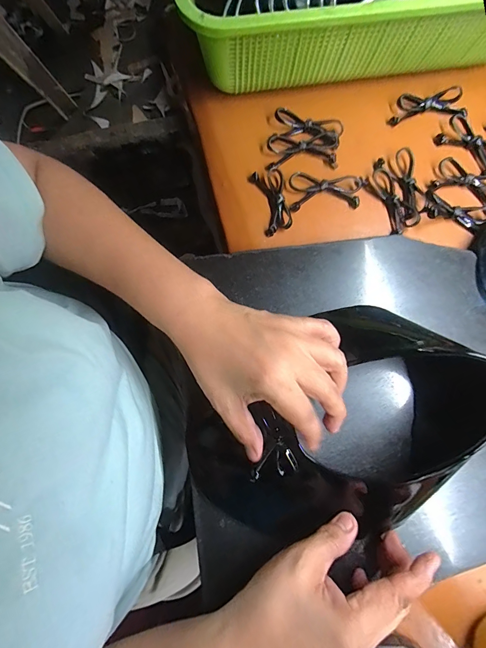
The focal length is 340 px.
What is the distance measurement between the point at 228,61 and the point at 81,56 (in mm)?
974

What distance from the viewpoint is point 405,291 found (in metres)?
0.334

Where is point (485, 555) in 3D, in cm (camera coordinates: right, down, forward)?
(20.7, 19.7, 28.9)

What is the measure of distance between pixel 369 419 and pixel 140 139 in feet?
2.839

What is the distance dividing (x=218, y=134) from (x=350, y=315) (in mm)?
260

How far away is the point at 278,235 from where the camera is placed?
0.368 metres

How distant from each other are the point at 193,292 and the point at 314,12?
0.267m

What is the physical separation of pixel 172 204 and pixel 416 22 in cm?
85.3

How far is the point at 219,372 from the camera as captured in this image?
0.246 meters

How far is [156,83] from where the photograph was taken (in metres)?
0.964

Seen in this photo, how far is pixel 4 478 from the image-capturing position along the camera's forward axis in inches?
7.43

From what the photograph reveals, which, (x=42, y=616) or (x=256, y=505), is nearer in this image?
(x=42, y=616)

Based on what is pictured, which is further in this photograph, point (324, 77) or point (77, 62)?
point (77, 62)

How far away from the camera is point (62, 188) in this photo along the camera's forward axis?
0.919ft

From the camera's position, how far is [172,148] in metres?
0.874

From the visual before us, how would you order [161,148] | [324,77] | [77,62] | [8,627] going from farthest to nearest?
1. [77,62]
2. [161,148]
3. [324,77]
4. [8,627]

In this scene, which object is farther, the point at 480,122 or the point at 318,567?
the point at 480,122

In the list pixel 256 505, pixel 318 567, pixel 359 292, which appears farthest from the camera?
pixel 359 292

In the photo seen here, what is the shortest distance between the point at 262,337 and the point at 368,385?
136 mm

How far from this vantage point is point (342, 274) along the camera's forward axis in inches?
13.28

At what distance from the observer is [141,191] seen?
0.977 meters

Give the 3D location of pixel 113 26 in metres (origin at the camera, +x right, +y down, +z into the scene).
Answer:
(-0.381, -0.878, 1.001)

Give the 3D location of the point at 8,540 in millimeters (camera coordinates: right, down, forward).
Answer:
(-130, 120, 188)
